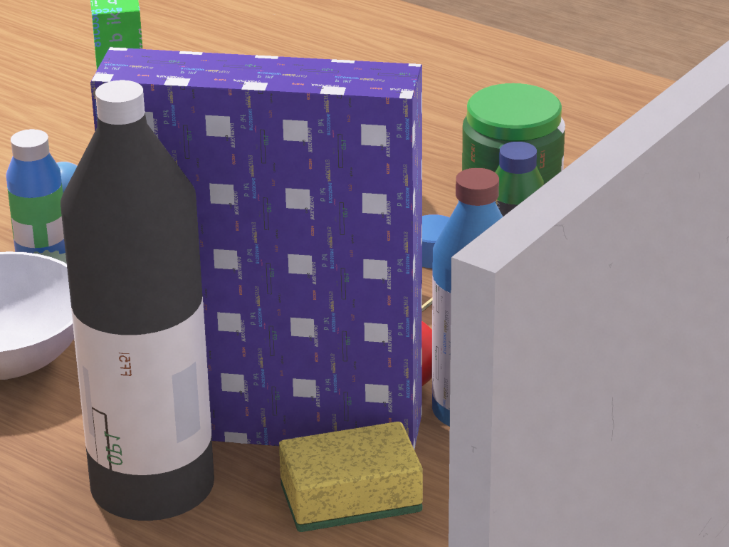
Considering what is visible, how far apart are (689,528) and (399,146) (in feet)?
1.342

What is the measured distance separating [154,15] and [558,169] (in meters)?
0.561

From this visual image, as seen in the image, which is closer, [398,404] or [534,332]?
[534,332]

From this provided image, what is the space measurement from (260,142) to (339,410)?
22.0 centimetres

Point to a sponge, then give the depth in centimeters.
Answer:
(350, 476), 144.1 centimeters

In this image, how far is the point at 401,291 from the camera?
1447 mm

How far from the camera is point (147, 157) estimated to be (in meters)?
1.342

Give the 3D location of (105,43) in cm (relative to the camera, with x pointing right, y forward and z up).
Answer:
(-21.3, 174.4, 18.9)

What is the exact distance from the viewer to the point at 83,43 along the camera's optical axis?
209.5cm

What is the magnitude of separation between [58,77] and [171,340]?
0.702 m

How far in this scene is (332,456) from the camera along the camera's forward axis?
1460 mm

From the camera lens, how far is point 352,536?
1.448 m

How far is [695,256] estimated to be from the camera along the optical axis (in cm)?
96.2

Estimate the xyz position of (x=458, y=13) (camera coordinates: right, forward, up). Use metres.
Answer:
(0.185, 4.162, 0.510)

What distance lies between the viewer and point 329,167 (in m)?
1.403

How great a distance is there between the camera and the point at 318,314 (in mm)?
1467

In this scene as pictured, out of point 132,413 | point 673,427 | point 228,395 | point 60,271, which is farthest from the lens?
point 60,271

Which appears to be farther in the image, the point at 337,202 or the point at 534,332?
the point at 337,202
